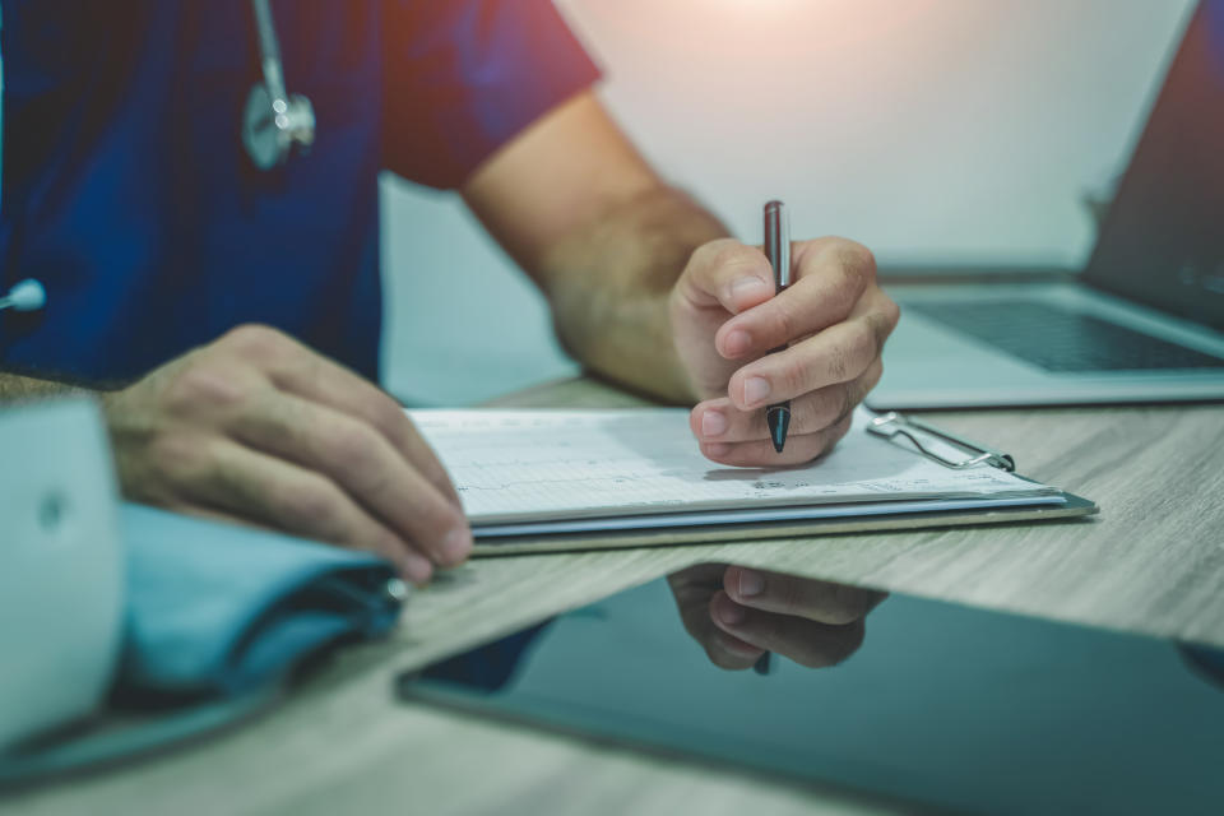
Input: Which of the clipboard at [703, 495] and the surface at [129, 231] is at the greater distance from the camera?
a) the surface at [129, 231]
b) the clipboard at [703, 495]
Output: a) the surface at [129, 231]
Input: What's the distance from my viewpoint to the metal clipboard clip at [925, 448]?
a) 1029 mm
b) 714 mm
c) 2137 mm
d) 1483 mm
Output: b) 714 mm
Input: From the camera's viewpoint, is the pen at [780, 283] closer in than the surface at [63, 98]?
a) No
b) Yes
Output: b) Yes
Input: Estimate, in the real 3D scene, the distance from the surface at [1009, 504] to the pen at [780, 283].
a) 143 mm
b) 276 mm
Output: a) 143 mm
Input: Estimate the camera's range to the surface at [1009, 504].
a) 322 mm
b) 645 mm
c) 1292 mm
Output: b) 645 mm
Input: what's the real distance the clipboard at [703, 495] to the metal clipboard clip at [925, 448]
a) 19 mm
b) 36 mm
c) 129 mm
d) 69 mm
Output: c) 129 mm
